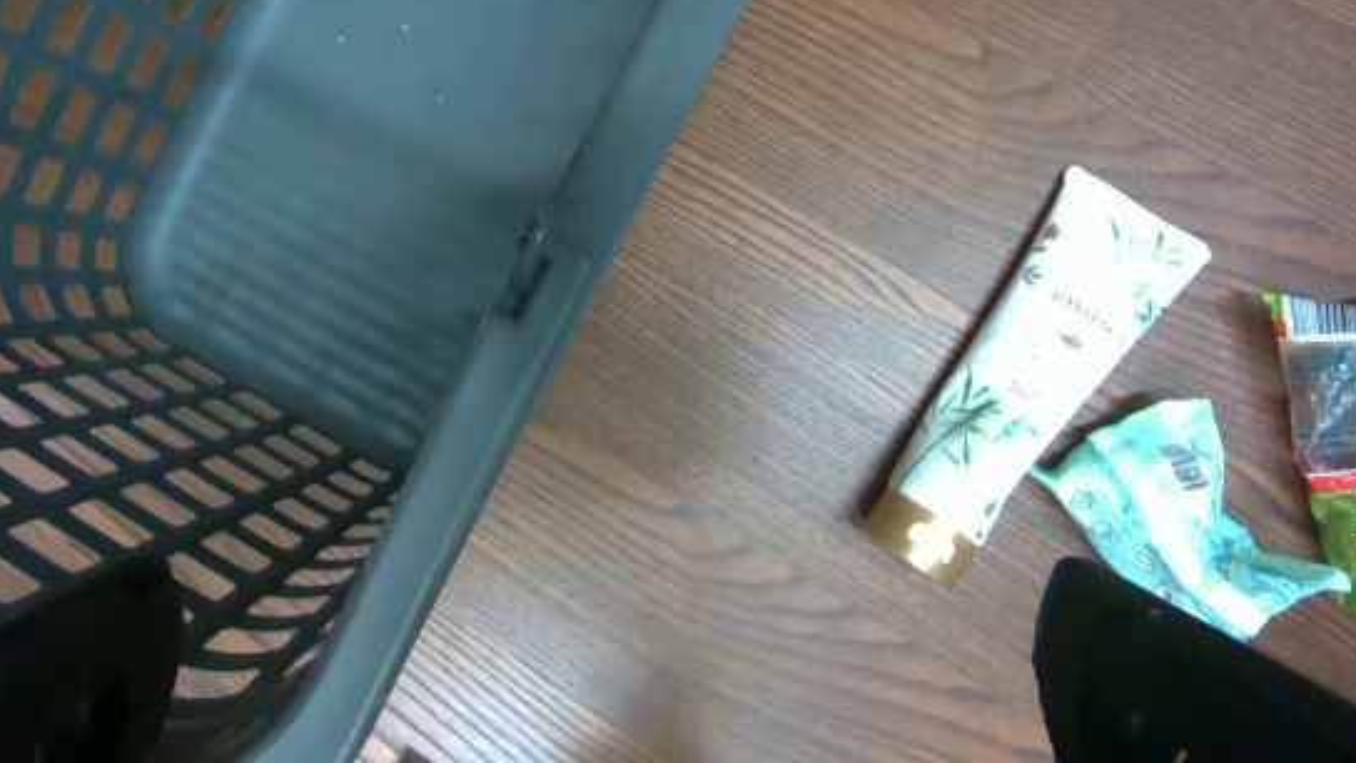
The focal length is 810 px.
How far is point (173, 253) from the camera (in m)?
0.465
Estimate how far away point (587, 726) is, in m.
0.433
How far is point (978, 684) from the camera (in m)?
0.409
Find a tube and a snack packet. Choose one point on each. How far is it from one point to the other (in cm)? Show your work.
Tube: pixel (1110, 263), depth: about 39.0 cm
Snack packet: pixel (1332, 335), depth: about 39.0 cm
Offset in the image plane: about 11.4 cm
Depth offset = 39.0 - 39.0 = 0.0 cm
Straight-line distance = sqrt(offset in the image plane^2 + depth offset^2) = sqrt(11.4^2 + 0.0^2) = 11.4 cm
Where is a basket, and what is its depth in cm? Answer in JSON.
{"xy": [240, 113], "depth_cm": 46.4}
